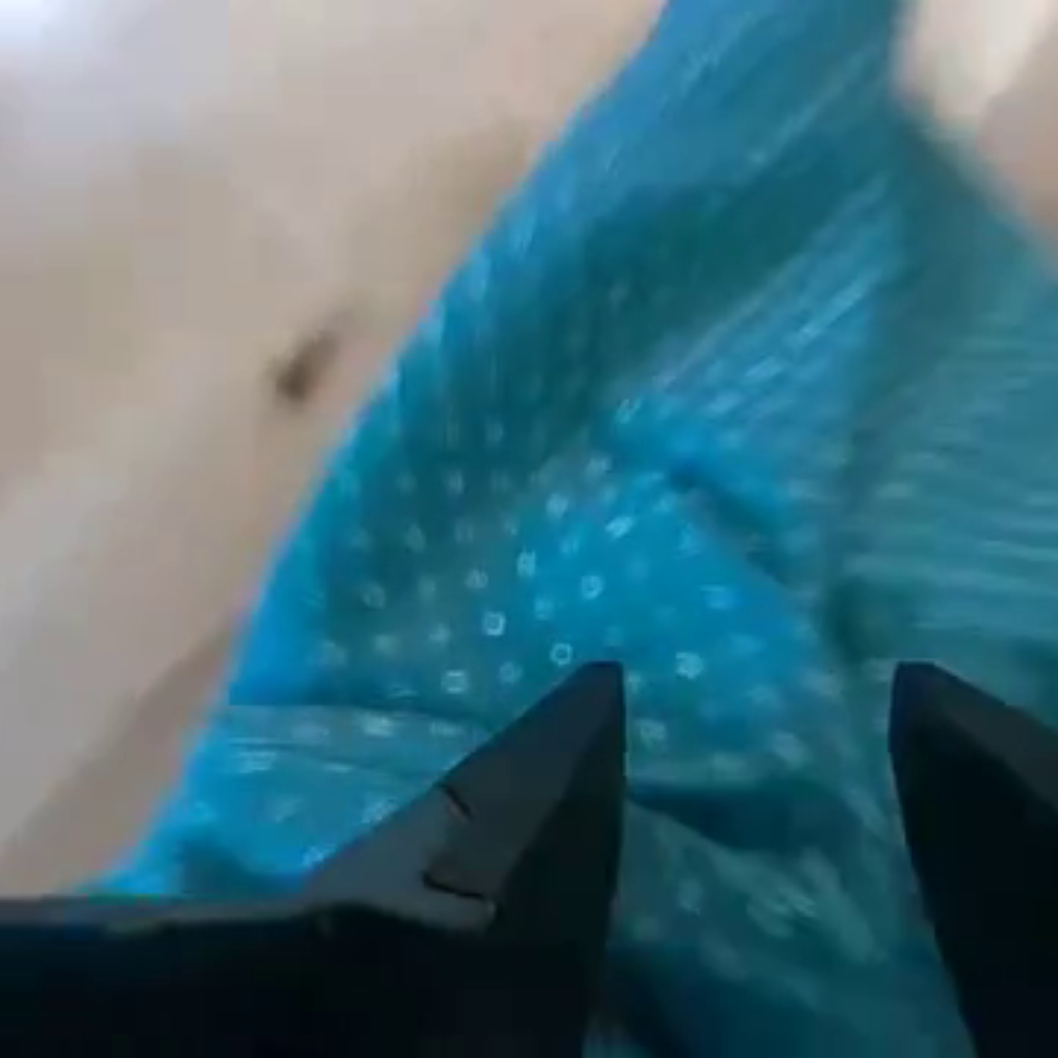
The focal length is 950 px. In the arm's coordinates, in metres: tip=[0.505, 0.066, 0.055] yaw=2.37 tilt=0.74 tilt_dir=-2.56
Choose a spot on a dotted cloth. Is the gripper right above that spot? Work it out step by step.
Dotted cloth: pixel (774, 451)
Going straight down, the gripper lands at: (706, 732)
Error right in the picture ≈ 0.012 m
Error up in the picture ≈ 0.044 m
Picture right, in the arm's axes = (cos(yaw), sin(yaw)) = (cos(2.37), sin(2.37)) = (-0.717, 0.697)
Picture up, in the arm's axes = (-sin(yaw), cos(yaw)) = (-0.697, -0.717)
Move = error right · picture right + error up · picture up = 0.012 · (-0.717, 0.697) + 0.044 · (-0.697, -0.717) = (-0.039, -0.023) m
New position = tip + move = (0.505, 0.066) + (-0.039, -0.023) = (0.466, 0.043) m
Distance to move = √((-0.039)² + (-0.023)²) = 0.045 m
Lined up (within 0.02 m)? 0.045 ≥ 0.02, so no
